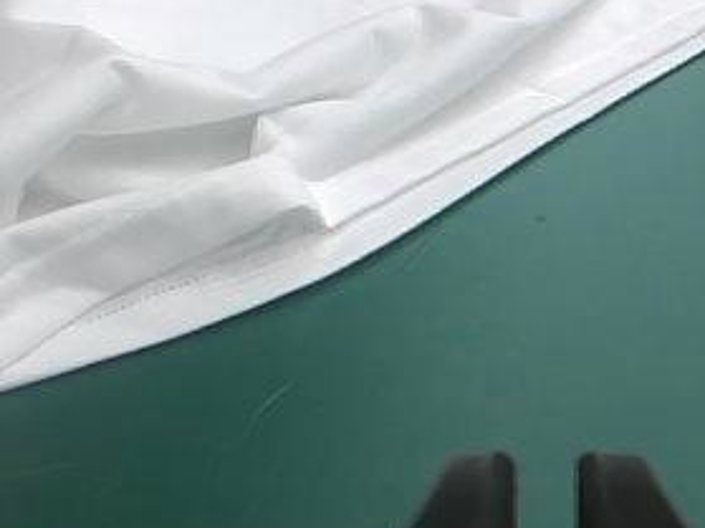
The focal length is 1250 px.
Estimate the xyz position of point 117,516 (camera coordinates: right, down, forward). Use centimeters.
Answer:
(-5.7, 6.2, 32.5)

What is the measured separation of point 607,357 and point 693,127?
0.13 m

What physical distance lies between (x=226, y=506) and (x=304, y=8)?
0.23 m

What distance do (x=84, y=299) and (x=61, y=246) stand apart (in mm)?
20

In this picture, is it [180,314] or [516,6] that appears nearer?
[180,314]

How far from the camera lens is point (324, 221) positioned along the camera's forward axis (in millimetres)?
396

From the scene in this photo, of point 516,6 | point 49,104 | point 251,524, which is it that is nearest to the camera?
point 251,524

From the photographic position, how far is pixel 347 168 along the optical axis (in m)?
0.42

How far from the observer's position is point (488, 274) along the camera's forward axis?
1.279ft

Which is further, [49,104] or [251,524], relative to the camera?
[49,104]

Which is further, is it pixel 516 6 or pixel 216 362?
pixel 516 6

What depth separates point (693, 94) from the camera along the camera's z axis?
1.519 ft

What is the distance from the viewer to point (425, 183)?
16.56 inches

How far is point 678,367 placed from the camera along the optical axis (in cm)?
35.8

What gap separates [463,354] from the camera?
0.36 meters

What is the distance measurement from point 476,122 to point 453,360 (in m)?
0.11

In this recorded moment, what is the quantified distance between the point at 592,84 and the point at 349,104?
9.5cm

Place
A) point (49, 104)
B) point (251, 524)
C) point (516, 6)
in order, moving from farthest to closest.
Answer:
point (516, 6) → point (49, 104) → point (251, 524)

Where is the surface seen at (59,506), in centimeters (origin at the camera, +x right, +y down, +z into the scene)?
(-7.2, 6.0, 32.8)

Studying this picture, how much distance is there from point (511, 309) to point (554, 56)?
0.14 metres

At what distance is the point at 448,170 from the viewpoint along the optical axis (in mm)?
426

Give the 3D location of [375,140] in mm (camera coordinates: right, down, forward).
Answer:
(8, -43, 432)

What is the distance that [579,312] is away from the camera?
37.5 cm
